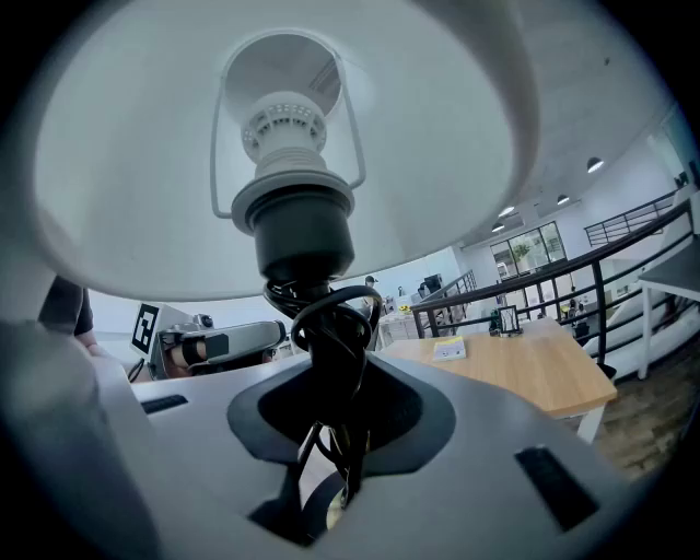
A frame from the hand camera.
[request] Depth estimate for the surface at <459, 298>, please. (Unit: inches)
[reply] 47.0
[request] Ranking the surface at <476, 339> and the surface at <491, 289> by distance from the camera, which comes out farther?
[reply] surface at <491, 289>
[request] Say whether the surface at <435, 342> is located less than 33 in from the camera that shot this. True or false?
[reply] false
[request] What's the distance from my viewpoint to the surface at <482, 368> (inches)?
[reply] 23.1
[request] Could you check which is nearer to the camera, the surface at <447, 350> or the surface at <435, 327>?
[reply] surface at <447, 350>
